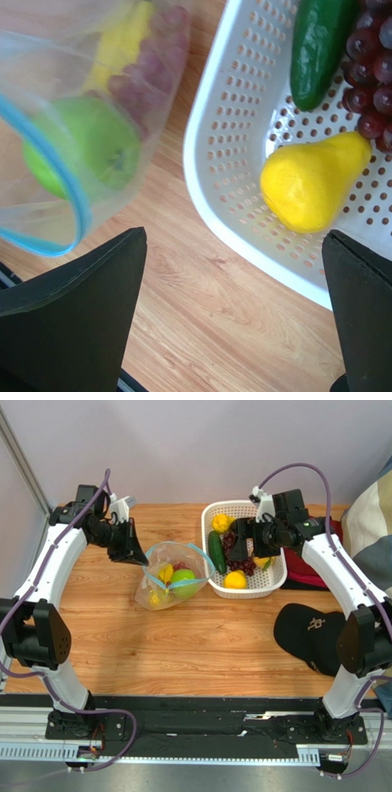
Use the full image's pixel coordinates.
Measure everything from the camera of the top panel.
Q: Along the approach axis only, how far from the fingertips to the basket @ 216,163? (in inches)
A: 4.4 in
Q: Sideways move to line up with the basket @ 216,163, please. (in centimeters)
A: 1.3 cm left
